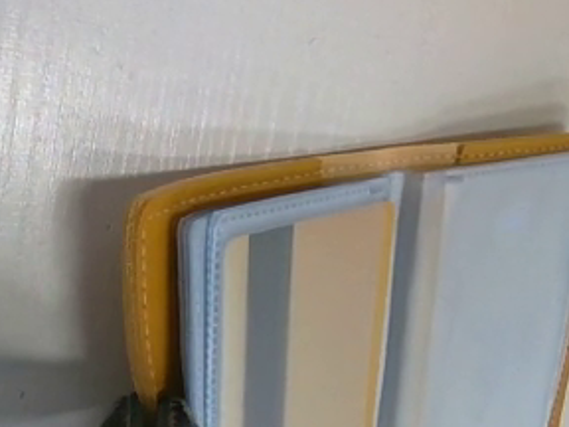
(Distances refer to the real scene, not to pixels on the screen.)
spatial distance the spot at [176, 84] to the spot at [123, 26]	1.5 cm
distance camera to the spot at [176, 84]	14.2 cm
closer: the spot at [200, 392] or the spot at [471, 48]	the spot at [200, 392]
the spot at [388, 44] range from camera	17.8 cm
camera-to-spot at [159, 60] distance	13.9 cm
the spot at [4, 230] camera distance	12.4 cm
